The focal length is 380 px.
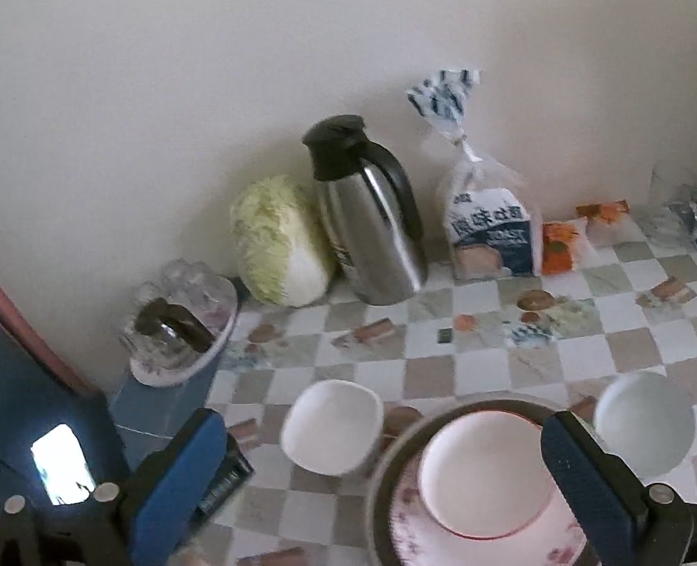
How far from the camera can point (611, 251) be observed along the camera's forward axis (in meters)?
0.485

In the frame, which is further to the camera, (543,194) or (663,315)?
(543,194)

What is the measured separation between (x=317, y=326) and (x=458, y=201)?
0.289 m

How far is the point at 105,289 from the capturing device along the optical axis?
900 millimetres

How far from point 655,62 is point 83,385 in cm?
212.3

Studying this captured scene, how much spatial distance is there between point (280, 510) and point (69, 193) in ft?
2.684

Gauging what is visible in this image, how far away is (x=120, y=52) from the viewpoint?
0.489 metres

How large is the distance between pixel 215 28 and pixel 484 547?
0.733m

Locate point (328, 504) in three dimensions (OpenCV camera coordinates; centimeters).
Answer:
(-2.7, 25.2, 38.2)

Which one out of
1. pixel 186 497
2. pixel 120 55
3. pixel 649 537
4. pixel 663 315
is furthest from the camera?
pixel 120 55

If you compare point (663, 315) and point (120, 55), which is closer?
point (663, 315)

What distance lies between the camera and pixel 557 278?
0.493 m

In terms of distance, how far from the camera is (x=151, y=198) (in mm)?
682

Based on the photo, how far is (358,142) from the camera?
0.447 meters

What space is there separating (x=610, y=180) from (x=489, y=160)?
0.242 meters

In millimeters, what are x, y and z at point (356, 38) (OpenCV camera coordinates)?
(4, -338, 447)

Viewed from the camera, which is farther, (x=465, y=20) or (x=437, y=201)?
(x=437, y=201)

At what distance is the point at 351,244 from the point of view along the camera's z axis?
52.5 centimetres

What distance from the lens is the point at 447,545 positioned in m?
0.278

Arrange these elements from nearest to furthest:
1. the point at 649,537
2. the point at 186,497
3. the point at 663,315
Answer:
the point at 649,537 < the point at 186,497 < the point at 663,315

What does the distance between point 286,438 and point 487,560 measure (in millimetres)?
249

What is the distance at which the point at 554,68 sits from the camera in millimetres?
415

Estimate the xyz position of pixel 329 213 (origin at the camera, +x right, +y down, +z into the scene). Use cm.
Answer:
(-2.6, -9.4, 50.9)
